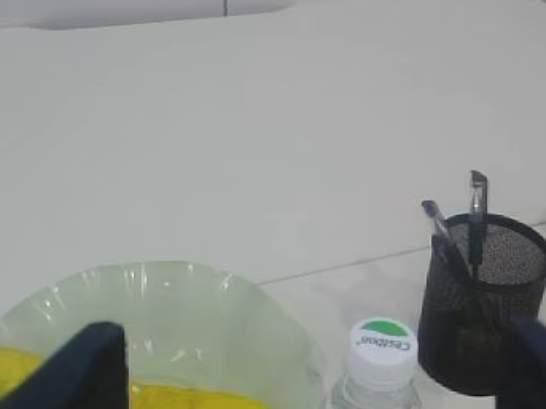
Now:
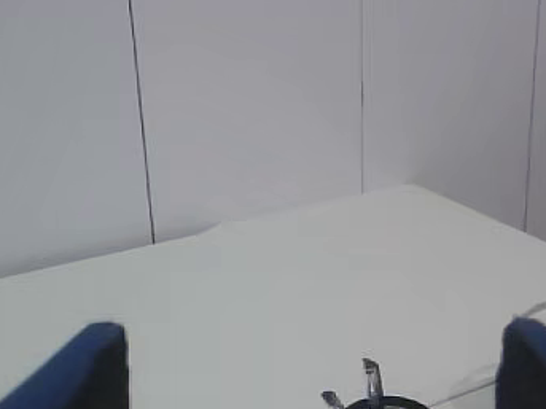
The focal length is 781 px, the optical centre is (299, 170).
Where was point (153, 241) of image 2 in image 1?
[227, 13]
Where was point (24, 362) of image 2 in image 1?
[87, 122]
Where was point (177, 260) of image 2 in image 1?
[251, 37]
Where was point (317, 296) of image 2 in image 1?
[401, 96]
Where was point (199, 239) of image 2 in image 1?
[276, 18]
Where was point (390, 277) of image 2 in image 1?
[483, 86]
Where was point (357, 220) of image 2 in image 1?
[450, 19]
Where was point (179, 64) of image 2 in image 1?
out of view
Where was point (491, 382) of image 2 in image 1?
out of view
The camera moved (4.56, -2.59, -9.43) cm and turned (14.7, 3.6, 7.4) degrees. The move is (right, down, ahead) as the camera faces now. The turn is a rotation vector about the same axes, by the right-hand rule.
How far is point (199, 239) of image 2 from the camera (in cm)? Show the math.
Match in image 1: (276, 18)
Lens distortion: small
With the camera's turn undone = (276, 18) rotated by (-14.7, -3.6, -7.4) degrees = (221, 227)
Shift in x = 221 - 199 = 22 px
Pixels from centre = 221 - 299 = -78 px
Depth = (focal length * move right - pixels from centre * move ahead) / shift = (781 * 4.56 - (-78) * (-9.43)) / 22 = (3561.36 - 735.54) / 22 = 2825.82 / 22 = 128.4 cm
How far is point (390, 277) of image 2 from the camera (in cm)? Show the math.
Match in image 1: (483, 86)
Lens distortion: small
With the camera's turn undone = (483, 86) rotated by (-14.7, -3.6, -7.4) degrees = (433, 267)
Shift in x = 433 - 390 = 43 px
Pixels from centre = 433 - 299 = 134 px
Depth = (focal length * move right - pixels from centre * move ahead) / shift = (781 * 4.56 - 134 * (-9.43)) / 43 = (3561.36 - (-1263.62)) / 43 = 4824.98 / 43 = 112.2 cm
